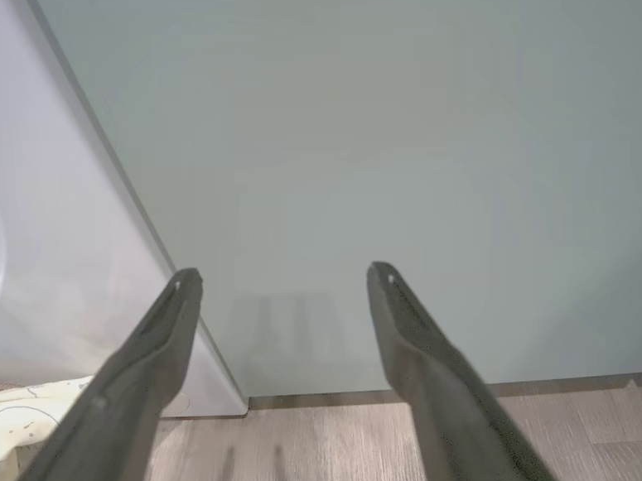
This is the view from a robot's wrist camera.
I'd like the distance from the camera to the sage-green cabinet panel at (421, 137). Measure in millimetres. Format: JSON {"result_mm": 223}
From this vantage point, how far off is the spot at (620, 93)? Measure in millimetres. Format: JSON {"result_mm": 211}
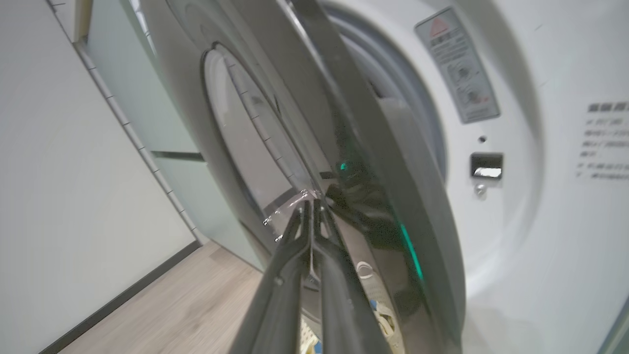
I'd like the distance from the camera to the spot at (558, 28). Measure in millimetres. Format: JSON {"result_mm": 106}
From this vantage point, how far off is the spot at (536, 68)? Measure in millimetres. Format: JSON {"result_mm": 117}
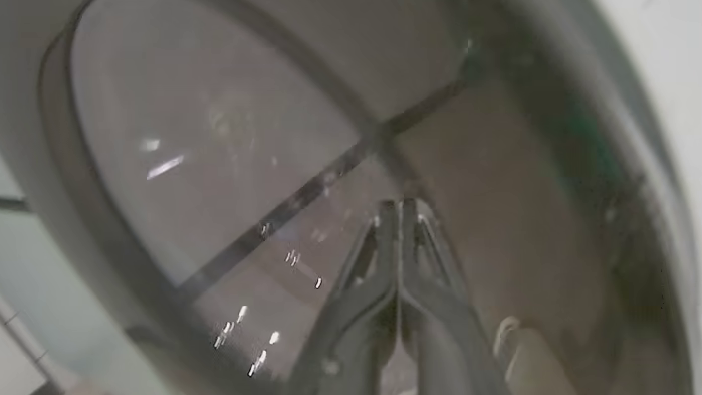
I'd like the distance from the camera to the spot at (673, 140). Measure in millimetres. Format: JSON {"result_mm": 129}
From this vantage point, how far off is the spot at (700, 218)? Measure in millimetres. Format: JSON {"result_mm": 136}
